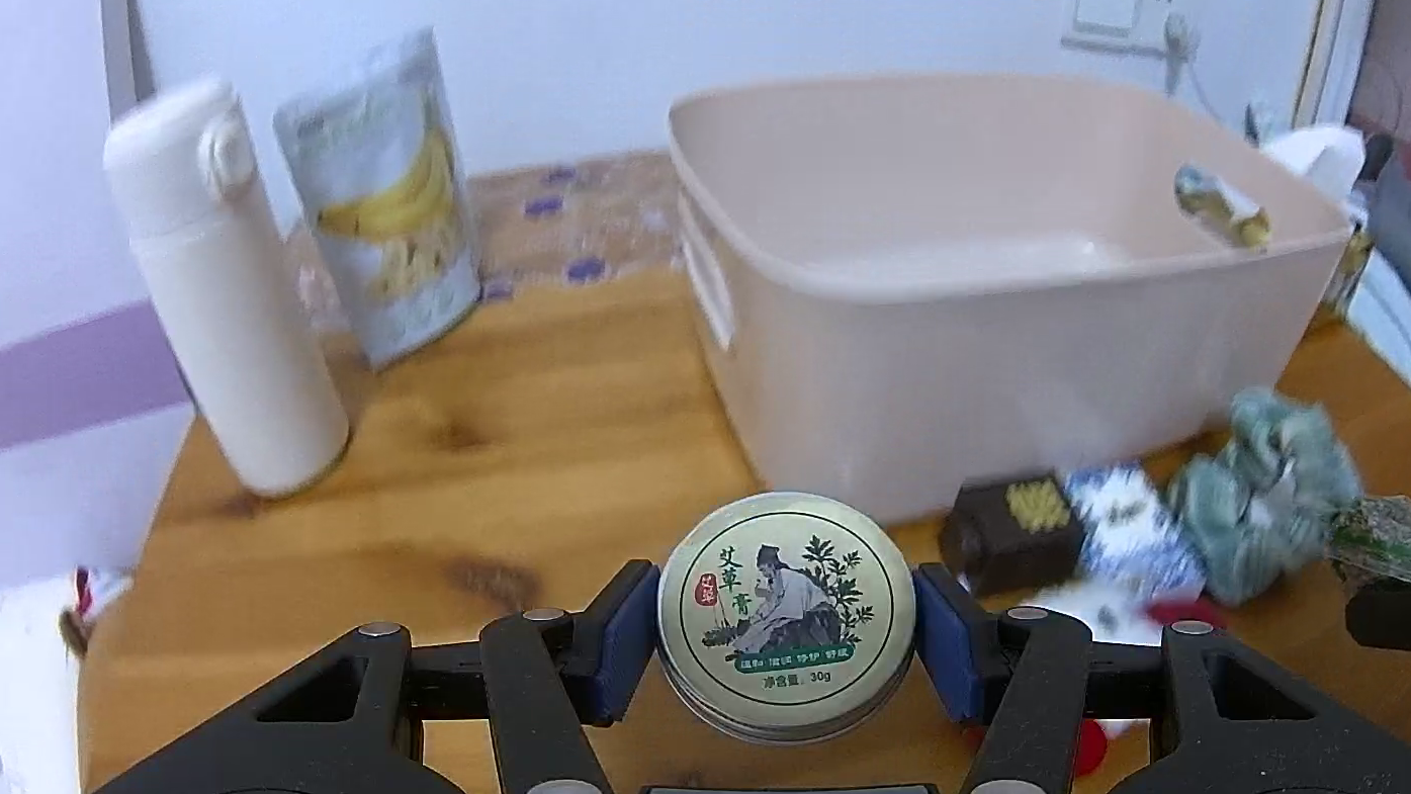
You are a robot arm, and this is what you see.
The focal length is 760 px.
If a cord tied at the lens exactly reached the white flask at 180,163, would it be too short for the banana chip pouch at 371,154?
(A) no (B) yes
(B) yes
Right or left: which direction should I push the banana chip pouch at 371,154 to widen its gap from the photo's centre line?
(A) right (B) left
(B) left
Turning the image 90 degrees clockwise, in which half would the white flask at 180,163 land, top or bottom?
(A) bottom (B) top
(B) top
If a cord tied at the lens exactly reached the white flask at 180,163, would it be too short for the banana chip pouch at 371,154?
(A) no (B) yes
(B) yes
